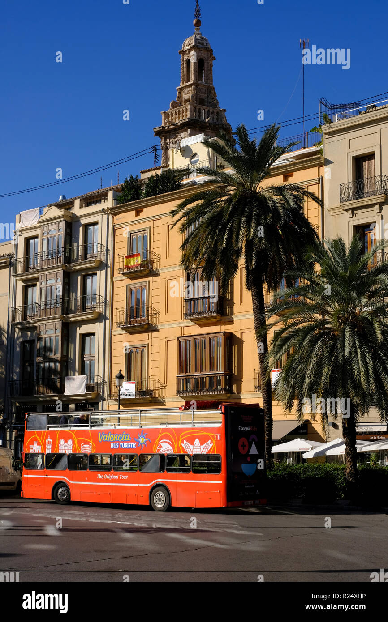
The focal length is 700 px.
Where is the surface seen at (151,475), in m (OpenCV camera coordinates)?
(-1.46, 5.64, 23.92)

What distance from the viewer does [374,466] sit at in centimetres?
2714

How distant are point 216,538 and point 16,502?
15.8 meters

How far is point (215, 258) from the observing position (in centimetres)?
2931

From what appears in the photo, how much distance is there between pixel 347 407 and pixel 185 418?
569cm

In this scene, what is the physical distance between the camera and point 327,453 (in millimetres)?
28656

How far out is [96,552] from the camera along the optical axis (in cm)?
1291

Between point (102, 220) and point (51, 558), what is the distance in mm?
35917

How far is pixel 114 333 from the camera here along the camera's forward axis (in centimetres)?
4425

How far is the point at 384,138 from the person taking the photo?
111 ft

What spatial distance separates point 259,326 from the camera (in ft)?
95.0

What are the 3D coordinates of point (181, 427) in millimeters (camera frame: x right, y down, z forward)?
(-412, 3891, 23438)

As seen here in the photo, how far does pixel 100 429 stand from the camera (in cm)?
2603

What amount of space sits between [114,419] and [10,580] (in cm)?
1609

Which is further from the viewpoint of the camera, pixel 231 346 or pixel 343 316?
pixel 231 346

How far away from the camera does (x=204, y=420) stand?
22828 millimetres

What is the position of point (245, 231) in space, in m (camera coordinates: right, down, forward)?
(2.10, -3.27, 28.61)

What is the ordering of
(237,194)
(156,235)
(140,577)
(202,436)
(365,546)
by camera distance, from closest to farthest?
(140,577), (365,546), (202,436), (237,194), (156,235)

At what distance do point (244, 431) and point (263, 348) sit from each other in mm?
6022

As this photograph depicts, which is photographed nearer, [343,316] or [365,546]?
[365,546]

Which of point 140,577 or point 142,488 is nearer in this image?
point 140,577

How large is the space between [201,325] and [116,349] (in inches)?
278

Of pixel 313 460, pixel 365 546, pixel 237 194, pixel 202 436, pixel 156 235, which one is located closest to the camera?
pixel 365 546
